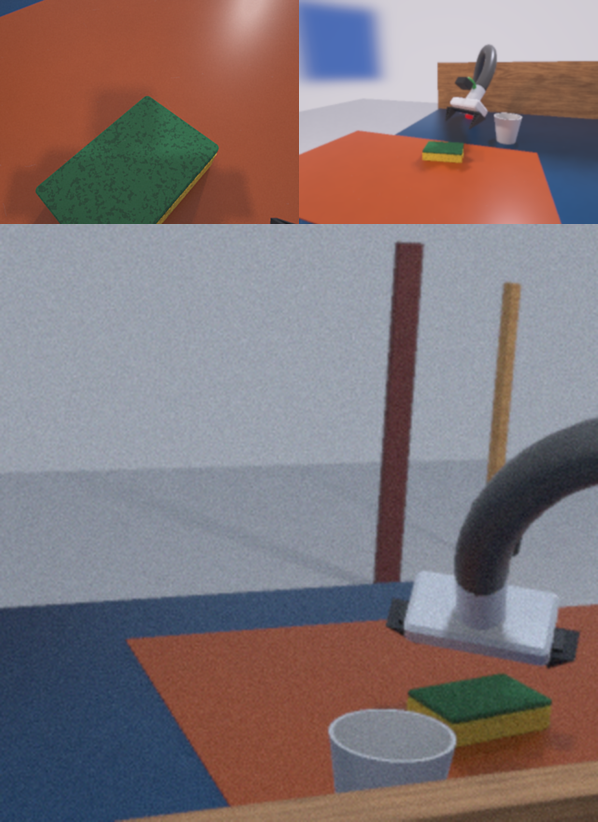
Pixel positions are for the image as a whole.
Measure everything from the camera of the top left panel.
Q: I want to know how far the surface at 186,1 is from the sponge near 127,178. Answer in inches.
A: approx. 10.6 in
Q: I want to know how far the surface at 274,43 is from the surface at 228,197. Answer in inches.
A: approx. 7.6 in
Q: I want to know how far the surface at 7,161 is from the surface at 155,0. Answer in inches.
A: approx. 10.7 in
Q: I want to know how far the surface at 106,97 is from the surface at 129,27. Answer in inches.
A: approx. 4.4 in
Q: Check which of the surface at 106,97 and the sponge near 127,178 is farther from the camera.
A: the surface at 106,97
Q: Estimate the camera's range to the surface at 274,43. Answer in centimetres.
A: approx. 29.4 cm
